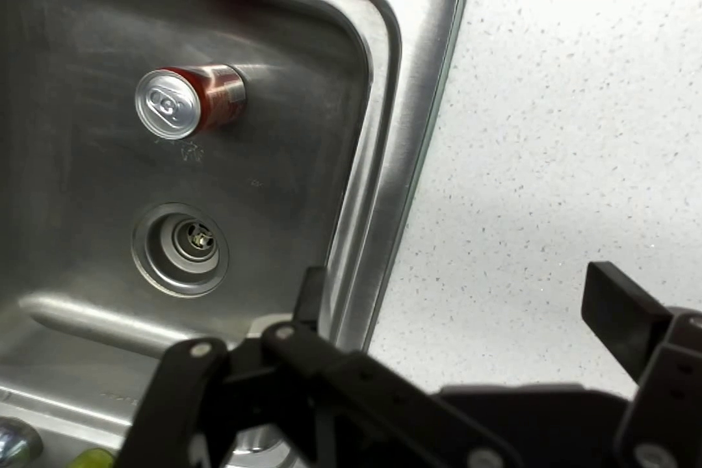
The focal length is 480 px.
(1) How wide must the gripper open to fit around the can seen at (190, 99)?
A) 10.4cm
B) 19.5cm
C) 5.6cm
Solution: C
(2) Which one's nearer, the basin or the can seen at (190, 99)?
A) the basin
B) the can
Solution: B
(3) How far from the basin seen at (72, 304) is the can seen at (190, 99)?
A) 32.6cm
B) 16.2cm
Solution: A
